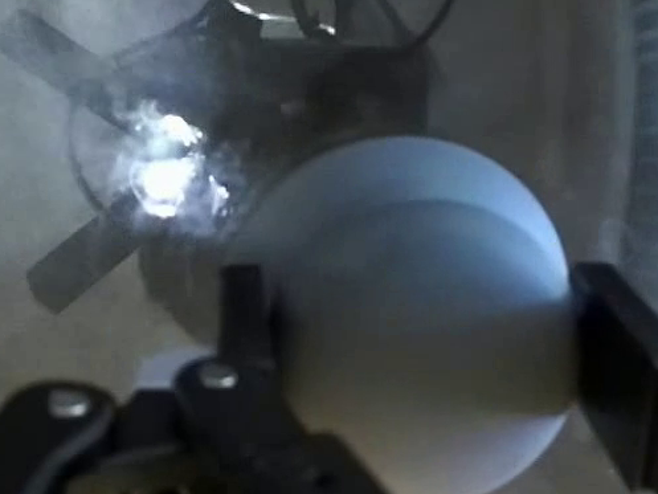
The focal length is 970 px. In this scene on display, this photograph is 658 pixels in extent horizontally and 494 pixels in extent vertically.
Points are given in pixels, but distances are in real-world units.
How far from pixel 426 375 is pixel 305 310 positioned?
0.022 meters

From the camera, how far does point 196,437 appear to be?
0.372 ft

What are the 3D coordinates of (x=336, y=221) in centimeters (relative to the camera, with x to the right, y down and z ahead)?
(0.1, -0.4, 16.1)

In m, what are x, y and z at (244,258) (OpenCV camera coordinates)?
(-0.015, 0.002, 0.167)

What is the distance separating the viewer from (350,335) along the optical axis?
0.512 feet

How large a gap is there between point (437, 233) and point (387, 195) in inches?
0.43

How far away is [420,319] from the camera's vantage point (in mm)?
156

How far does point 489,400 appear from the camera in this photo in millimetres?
158

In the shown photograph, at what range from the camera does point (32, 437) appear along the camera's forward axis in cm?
10.7

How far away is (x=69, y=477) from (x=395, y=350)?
6.6cm

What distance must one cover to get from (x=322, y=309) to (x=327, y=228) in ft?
0.045

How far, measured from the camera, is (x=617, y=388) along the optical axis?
5.91 inches

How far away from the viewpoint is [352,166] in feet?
0.551

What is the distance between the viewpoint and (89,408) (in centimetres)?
11.3

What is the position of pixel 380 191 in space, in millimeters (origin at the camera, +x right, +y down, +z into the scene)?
(8, -9, 163)

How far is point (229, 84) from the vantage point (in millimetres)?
257
